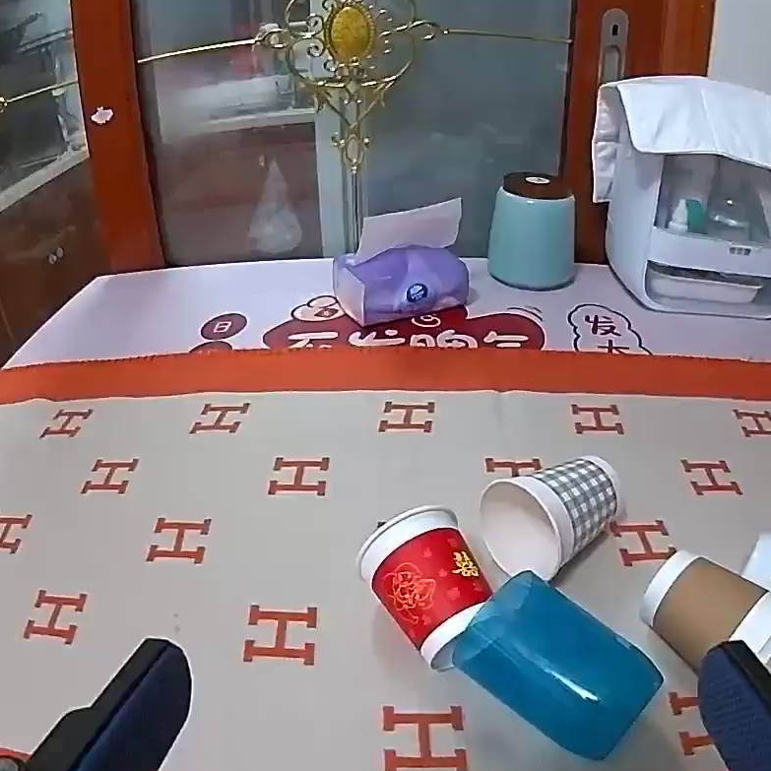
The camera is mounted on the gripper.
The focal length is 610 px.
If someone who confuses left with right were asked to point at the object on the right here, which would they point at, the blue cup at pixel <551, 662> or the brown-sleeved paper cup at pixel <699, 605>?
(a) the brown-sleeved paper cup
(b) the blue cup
(b) the blue cup
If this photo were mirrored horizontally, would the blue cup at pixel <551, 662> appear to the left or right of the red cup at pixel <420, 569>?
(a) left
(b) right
(a) left
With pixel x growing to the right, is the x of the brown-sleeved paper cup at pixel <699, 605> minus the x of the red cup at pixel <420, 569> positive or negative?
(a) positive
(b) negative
(a) positive
